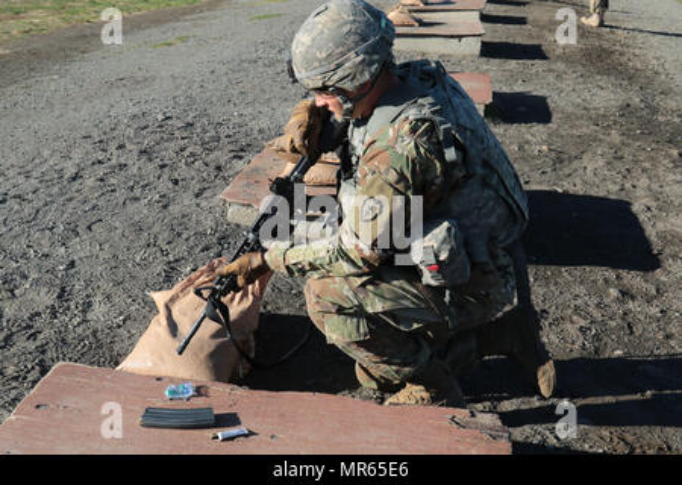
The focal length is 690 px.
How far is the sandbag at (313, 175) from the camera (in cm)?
435.9
